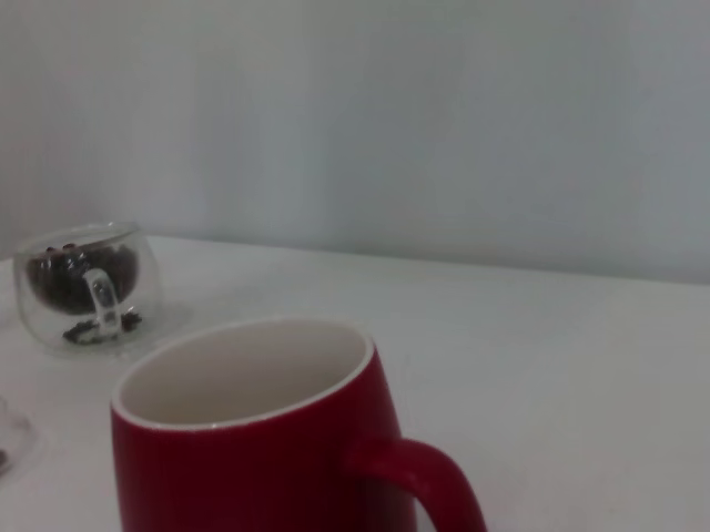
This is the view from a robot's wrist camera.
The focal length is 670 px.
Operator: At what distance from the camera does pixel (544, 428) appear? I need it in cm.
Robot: 31.4 centimetres
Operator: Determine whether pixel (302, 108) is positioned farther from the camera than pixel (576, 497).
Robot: Yes
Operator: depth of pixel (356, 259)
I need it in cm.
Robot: 62.5 centimetres
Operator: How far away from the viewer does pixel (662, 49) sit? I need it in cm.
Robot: 44.1 centimetres
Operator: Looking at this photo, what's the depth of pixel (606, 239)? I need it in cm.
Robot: 50.5 centimetres
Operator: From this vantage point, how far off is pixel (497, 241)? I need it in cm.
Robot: 55.4 centimetres
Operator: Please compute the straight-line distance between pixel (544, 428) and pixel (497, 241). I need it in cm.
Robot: 26.0 centimetres
